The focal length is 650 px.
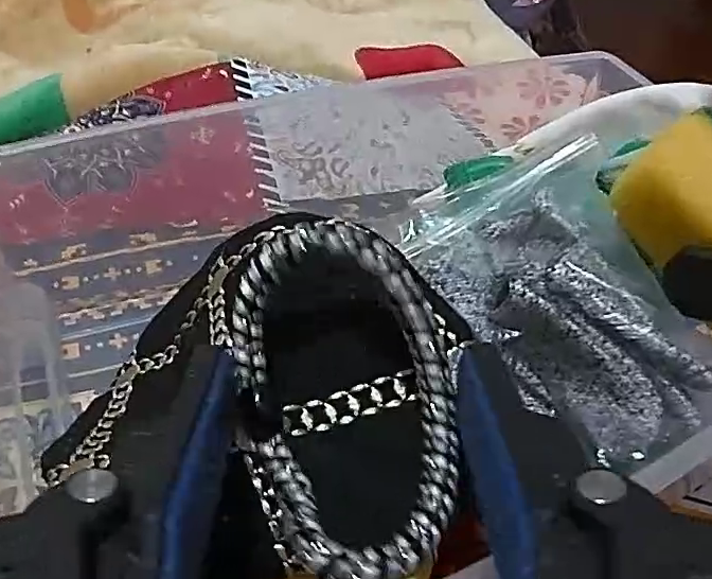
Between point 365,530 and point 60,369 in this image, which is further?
point 60,369

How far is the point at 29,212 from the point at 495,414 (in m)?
0.157

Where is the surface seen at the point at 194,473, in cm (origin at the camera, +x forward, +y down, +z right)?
(8.7, 2.6, -2.2)

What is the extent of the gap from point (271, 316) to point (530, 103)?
14.8cm

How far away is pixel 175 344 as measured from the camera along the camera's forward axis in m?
0.150

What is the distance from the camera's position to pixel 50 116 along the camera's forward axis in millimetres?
382

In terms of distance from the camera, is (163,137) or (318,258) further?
(163,137)

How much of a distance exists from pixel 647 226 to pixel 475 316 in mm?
52

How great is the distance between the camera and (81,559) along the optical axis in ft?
0.220

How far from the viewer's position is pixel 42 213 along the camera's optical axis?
7.50 inches

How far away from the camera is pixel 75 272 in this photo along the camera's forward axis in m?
0.218

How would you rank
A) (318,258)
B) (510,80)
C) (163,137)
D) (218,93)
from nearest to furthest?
(318,258), (163,137), (510,80), (218,93)

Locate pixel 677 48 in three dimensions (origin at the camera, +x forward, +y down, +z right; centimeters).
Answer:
(160.2, -65.8, 92.5)

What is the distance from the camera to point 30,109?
384 mm

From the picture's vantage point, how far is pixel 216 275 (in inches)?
5.76

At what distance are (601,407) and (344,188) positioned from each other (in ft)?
0.400

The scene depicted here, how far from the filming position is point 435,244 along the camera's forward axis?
0.170 metres

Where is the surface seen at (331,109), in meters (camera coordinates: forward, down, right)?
(0.209, -0.059, -0.008)

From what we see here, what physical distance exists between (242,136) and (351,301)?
3.27 inches

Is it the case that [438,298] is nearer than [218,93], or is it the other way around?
[438,298]

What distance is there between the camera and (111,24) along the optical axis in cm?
47.5

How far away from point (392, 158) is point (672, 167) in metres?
0.105

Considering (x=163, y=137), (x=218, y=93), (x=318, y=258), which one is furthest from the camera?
(x=218, y=93)
